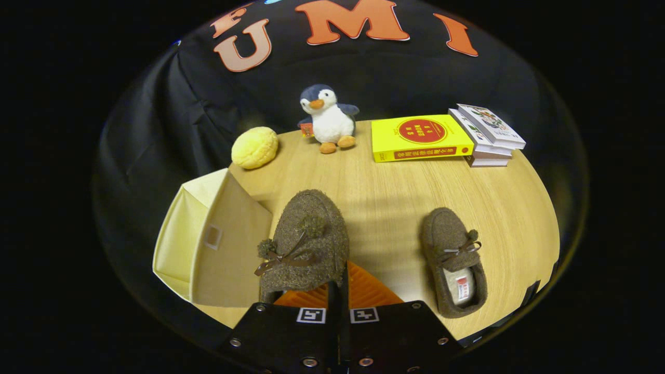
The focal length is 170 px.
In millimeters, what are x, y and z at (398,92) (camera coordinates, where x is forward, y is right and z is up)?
(513, 230, 443)

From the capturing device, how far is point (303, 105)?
0.401 meters

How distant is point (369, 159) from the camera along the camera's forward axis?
0.434 metres

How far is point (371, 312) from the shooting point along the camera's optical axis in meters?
0.062

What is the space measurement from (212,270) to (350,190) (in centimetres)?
33.0

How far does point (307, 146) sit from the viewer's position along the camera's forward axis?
1.754 feet

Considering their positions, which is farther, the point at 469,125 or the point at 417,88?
the point at 417,88

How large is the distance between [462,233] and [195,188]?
0.549m

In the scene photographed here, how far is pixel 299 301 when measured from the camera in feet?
0.259

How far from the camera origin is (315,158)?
1.592ft

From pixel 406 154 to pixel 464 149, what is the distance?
162 mm

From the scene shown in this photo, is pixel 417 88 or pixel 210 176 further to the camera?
pixel 417 88

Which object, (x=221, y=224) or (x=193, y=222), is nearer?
(x=221, y=224)

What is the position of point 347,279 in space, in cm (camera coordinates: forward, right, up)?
(10.8, 0.7, -7.0)

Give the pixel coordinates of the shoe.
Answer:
(306, 239)

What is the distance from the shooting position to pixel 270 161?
53.4 cm

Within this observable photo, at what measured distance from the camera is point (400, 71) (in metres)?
0.430

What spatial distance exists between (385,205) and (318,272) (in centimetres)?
26.5
